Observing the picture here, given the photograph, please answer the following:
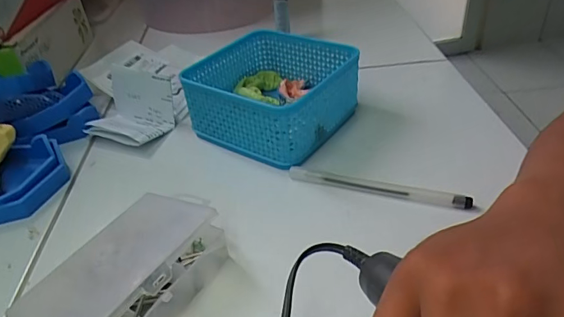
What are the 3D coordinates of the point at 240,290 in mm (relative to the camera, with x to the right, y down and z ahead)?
(-27, 87, 291)

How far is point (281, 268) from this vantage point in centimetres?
29.5

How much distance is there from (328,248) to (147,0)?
0.603 m

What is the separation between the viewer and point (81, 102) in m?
0.461

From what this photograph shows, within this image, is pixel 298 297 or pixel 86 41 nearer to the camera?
pixel 298 297

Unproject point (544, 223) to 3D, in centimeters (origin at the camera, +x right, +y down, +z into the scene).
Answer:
(10.4, 2.6, 17.5)

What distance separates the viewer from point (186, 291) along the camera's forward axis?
28.5 centimetres

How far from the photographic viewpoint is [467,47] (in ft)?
6.991

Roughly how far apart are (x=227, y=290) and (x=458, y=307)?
0.583 ft

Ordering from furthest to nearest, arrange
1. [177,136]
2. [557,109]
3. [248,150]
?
[557,109] > [177,136] > [248,150]

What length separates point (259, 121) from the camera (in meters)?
0.362

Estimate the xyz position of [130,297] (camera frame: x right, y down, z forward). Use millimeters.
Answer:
(-82, 76, 239)

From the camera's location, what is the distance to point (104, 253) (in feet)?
0.886

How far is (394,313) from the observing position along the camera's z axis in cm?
16.3

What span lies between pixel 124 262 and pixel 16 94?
0.245m

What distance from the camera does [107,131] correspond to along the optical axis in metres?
0.422

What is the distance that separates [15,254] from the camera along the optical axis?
0.327 m

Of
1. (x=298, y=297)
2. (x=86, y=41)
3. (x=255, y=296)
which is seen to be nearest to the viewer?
(x=298, y=297)

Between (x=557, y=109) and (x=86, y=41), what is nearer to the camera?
(x=86, y=41)

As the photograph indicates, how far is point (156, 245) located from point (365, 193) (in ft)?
0.544

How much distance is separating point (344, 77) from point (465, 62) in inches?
74.99

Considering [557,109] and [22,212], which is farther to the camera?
[557,109]
